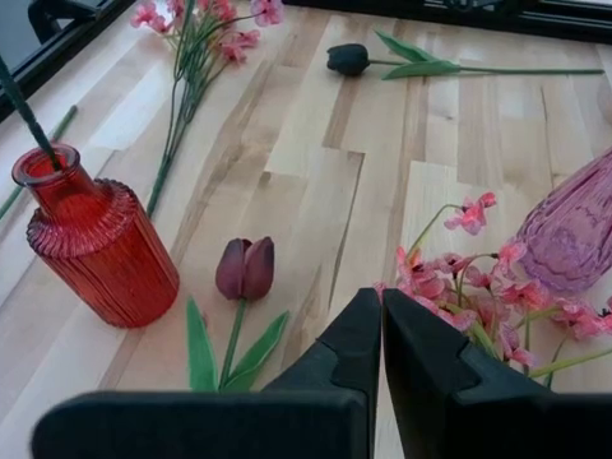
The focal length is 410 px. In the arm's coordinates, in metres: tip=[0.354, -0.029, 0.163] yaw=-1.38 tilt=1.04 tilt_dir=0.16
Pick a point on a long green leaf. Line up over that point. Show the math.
Long green leaf: at (247, 369)
Spot straight below the gripper: (346, 451)
Error right in the image ≈ -0.063 m
Error up in the image ≈ 0.046 m
Image right, in the arm's axes = (cos(yaw), sin(yaw)) = (cos(-1.38), sin(-1.38)) = (0.190, -0.982)
Image up, in the arm's axes = (-sin(yaw), cos(yaw)) = (0.982, 0.190)
Move = error right × image right + error up × image up = -0.063 × (0.190, -0.982) + 0.046 × (0.982, 0.190) = (0.033, 0.071) m
Target = tip + move = (0.354, -0.029) + (0.033, 0.071) = (0.387, 0.042) m
Distance to move = √(0.033² + 0.071²) = 0.078 m
Lined up before the move (within 0.02 m)? 0.078 ≥ 0.02, so no
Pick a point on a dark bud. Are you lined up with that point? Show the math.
Dark bud: at (347, 63)
Spot straight below the gripper: (346, 451)
Error right in the image ≈ -0.001 m
Error up in the image ≈ 0.380 m
Image right, in the arm's axes = (cos(yaw), sin(yaw)) = (cos(-1.38), sin(-1.38)) = (0.190, -0.982)
Image up, in the arm's axes = (-sin(yaw), cos(yaw)) = (0.982, 0.190)
Move = error right × image right + error up × image up = -0.001 × (0.190, -0.982) + 0.380 × (0.982, 0.190) = (0.373, 0.073) m
Target = tip + move = (0.354, -0.029) + (0.373, 0.073) = (0.727, 0.044) m
Distance to move = √(0.373² + 0.073²) = 0.380 m
Lined up (within 0.02 m)? 0.380 ≥ 0.02, so no
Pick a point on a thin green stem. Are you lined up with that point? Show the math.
Thin green stem: at (242, 301)
Spot straight below the gripper: (346, 451)
Error right in the image ≈ -0.074 m
Error up in the image ≈ 0.095 m
Image right, in the arm's axes = (cos(yaw), sin(yaw)) = (cos(-1.38), sin(-1.38)) = (0.190, -0.982)
Image up, in the arm's axes = (-sin(yaw), cos(yaw)) = (0.982, 0.190)
Move = error right × image right + error up × image up = -0.074 × (0.190, -0.982) + 0.095 × (0.982, 0.190) = (0.079, 0.091) m
Target = tip + move = (0.354, -0.029) + (0.079, 0.091) = (0.433, 0.062) m
Distance to move = √(0.079² + 0.091²) = 0.121 m
Lined up (within 0.02 m)? 0.121 ≥ 0.02, so no
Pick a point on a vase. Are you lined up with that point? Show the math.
Vase: at (92, 237)
Spot straight below the gripper: (346, 451)
Error right in the image ≈ -0.141 m
Error up in the image ≈ 0.082 m
Image right, in the arm's axes = (cos(yaw), sin(yaw)) = (cos(-1.38), sin(-1.38)) = (0.190, -0.982)
Image up, in the arm's axes = (-sin(yaw), cos(yaw)) = (0.982, 0.190)
Move = error right × image right + error up × image up = -0.141 × (0.190, -0.982) + 0.082 × (0.982, 0.190) = (0.054, 0.154) m
Target = tip + move = (0.354, -0.029) + (0.054, 0.154) = (0.408, 0.125) m
Distance to move = √(0.054² + 0.154²) = 0.163 m
Lined up (within 0.02 m)? 0.163 ≥ 0.02, so no
